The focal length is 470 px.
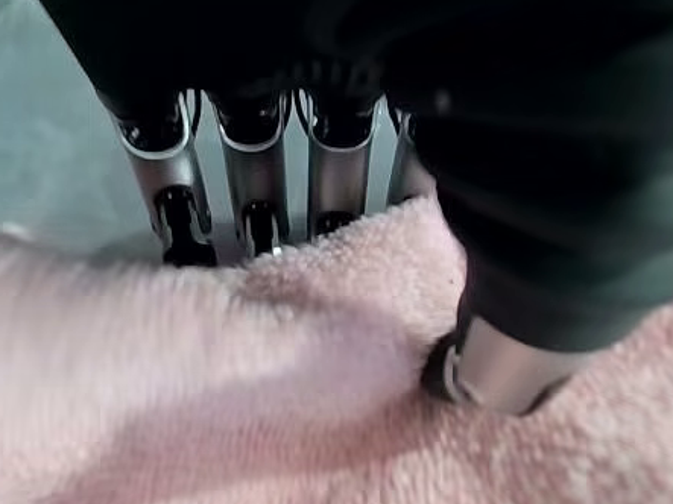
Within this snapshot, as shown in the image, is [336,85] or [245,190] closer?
[336,85]

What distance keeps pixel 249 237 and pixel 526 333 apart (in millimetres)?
83

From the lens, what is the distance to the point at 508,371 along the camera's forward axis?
3.52 inches

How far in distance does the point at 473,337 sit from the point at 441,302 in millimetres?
33

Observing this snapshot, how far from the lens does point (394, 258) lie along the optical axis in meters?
0.125

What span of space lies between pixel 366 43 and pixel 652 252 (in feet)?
0.140

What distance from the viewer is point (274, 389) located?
0.110 m

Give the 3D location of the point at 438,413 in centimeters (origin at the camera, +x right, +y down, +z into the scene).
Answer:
(2.7, 4.3, 12.4)

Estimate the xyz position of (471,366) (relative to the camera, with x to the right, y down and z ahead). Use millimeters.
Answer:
(27, 24, 97)

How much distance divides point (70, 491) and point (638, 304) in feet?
0.384

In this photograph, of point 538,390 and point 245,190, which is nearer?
point 538,390

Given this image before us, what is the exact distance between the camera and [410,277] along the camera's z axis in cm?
12.5

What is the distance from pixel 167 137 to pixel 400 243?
0.063 meters

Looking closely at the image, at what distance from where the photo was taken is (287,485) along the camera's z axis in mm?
109

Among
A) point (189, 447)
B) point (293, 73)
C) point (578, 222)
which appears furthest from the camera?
point (189, 447)

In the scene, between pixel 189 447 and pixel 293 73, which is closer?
pixel 293 73

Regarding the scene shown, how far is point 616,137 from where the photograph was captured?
51 mm

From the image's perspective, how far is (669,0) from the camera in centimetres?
4.5

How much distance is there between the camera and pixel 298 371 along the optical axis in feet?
0.365

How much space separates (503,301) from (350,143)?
59mm

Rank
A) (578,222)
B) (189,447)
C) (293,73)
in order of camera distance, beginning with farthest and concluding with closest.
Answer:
(189,447), (293,73), (578,222)

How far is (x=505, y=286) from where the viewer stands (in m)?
0.073

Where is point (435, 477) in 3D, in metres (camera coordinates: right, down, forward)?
(0.025, 0.057, 0.118)
